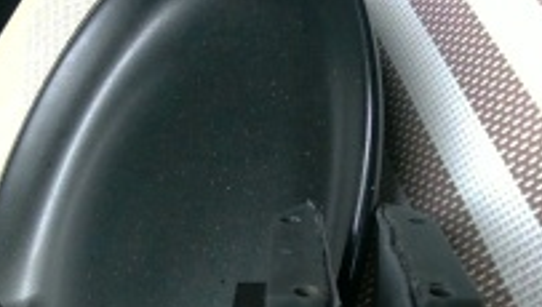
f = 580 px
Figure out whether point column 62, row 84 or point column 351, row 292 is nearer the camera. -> point column 351, row 292
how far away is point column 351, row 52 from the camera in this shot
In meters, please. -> 0.137 m
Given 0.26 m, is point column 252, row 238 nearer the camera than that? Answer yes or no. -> yes
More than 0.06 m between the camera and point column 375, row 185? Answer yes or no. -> yes
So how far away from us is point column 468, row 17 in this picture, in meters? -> 0.136 m
